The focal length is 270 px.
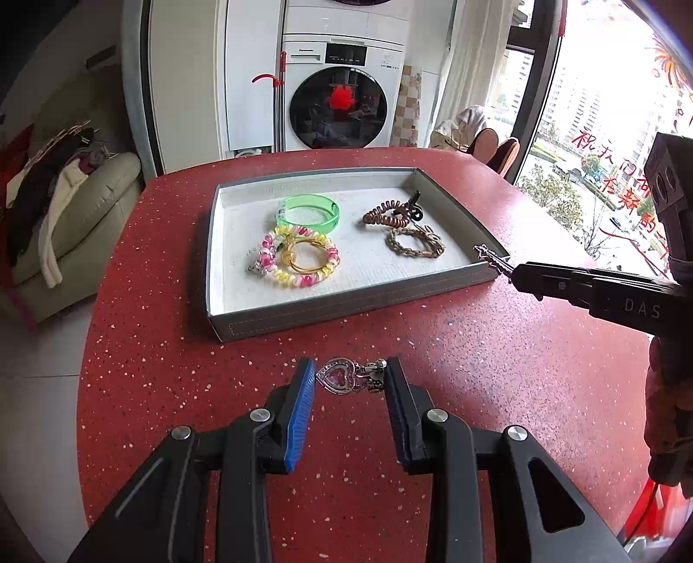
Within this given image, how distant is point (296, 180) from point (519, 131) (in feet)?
4.074

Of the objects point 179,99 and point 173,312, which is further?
point 179,99

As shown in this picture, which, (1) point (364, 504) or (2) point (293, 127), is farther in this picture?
(2) point (293, 127)

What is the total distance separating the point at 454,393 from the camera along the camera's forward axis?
18.5 centimetres

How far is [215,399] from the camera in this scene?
6.45 inches

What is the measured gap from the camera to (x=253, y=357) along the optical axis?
190 mm

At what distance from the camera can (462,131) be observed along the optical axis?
94.4 centimetres

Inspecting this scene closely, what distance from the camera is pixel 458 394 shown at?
184 millimetres

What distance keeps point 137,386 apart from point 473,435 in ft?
0.752

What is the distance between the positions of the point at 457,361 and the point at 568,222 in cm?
478.9

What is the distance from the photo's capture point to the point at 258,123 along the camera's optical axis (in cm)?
106.3

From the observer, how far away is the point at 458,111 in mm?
1034

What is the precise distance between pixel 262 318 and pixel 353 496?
0.447 ft

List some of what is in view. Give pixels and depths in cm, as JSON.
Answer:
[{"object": "silver heart-shaped openwork charm", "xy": [348, 376], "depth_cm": 12.5}, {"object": "red speckled stone desk", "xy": [476, 389], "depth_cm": 18.7}]

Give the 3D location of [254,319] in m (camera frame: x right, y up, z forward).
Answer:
(-0.068, -0.017, 0.182)

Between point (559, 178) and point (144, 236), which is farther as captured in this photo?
point (559, 178)

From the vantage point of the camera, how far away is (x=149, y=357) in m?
0.175

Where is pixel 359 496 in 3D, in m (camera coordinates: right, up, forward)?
(0.006, -0.125, 0.133)
